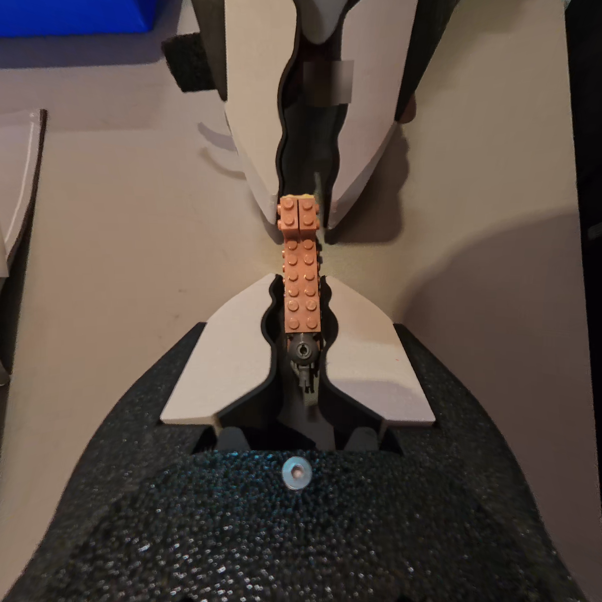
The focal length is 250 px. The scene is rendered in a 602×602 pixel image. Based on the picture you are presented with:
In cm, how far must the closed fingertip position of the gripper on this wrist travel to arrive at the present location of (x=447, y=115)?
15.2

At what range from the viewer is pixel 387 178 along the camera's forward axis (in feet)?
0.530

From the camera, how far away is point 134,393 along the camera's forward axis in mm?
67

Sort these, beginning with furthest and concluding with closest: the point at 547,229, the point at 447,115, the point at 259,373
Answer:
the point at 447,115 → the point at 547,229 → the point at 259,373

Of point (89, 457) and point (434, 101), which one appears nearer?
point (89, 457)

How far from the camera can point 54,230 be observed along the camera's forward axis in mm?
165

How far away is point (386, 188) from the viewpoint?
6.31 inches

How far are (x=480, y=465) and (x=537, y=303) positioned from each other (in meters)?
0.131

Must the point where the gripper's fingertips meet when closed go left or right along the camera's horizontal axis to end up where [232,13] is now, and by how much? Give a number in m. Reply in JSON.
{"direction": "left", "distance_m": 0.024}

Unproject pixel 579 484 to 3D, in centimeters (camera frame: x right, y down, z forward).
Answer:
(13.3, 8.8, 12.1)

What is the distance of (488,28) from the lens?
0.183m

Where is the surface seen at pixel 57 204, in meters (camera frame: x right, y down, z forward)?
(-0.163, -0.065, 0.169)

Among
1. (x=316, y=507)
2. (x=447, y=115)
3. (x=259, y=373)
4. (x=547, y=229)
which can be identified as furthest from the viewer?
(x=447, y=115)

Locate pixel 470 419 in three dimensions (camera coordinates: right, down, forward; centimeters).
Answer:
(4.2, 2.9, 6.2)

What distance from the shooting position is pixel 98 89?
189 mm

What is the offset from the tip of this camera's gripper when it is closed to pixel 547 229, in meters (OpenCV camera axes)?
(0.146, -0.031, 0.006)

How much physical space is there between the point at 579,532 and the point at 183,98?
339 mm

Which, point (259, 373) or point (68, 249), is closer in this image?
point (259, 373)

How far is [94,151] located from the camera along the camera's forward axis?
17.7cm

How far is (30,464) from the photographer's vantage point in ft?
0.442

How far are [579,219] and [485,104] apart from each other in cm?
9.5

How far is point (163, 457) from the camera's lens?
5.5cm

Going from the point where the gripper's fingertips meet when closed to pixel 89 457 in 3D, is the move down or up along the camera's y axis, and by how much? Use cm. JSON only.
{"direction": "down", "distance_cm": 4.5}

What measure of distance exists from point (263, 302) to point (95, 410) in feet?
0.396

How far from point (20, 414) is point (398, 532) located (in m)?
0.200

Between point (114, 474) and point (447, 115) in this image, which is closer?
point (114, 474)

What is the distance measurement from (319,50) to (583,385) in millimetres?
211
